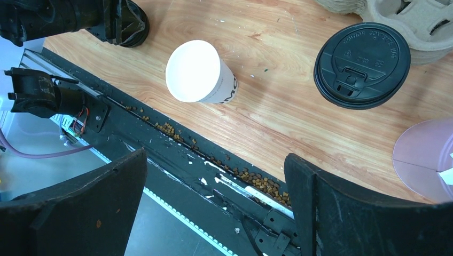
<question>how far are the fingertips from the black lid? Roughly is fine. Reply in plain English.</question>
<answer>I estimate 0.19 m.</answer>
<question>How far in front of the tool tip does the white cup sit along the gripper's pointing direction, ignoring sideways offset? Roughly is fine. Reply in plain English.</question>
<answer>Around 0.16 m to go.</answer>
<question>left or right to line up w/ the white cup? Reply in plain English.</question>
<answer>From what I can see, left.</answer>
